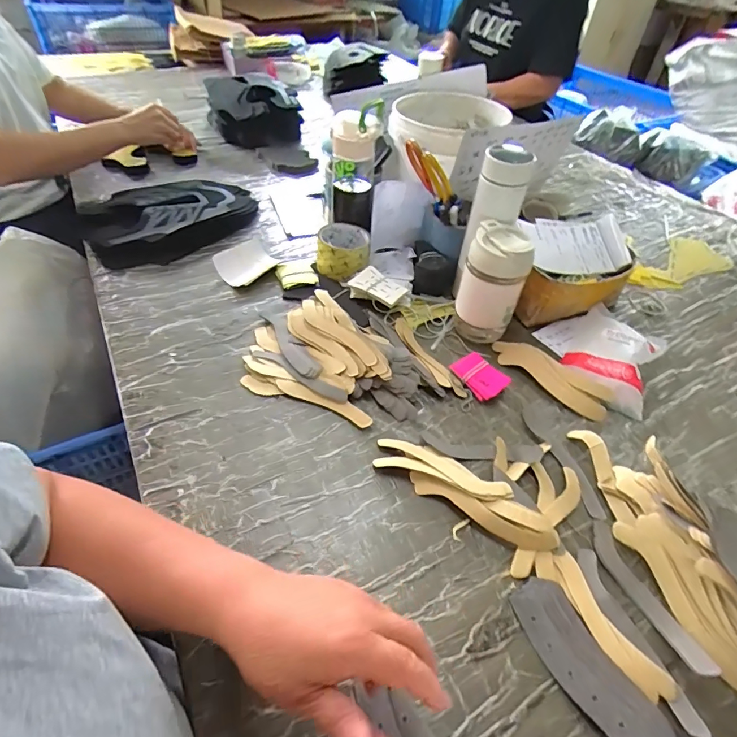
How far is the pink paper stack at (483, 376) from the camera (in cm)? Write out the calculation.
Edges: (464, 356), (499, 394)
Physical span ~ 7.0 cm
Span in pixels = sqrt((499 - 464)**2 + (394 - 356)**2) = 52 px
Focal length ~ 440 px
Distance = focal length * physical span / span in pixels = 440 * 7.0 / 52 = 59.2 cm
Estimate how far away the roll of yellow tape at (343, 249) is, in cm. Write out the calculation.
Edges: (342, 223), (342, 282)
Physical span ~ 10.0 cm
Span in pixels = 282 - 223 = 59 px
Distance = focal length * physical span / span in pixels = 440 * 10.0 / 59 = 74.6 cm
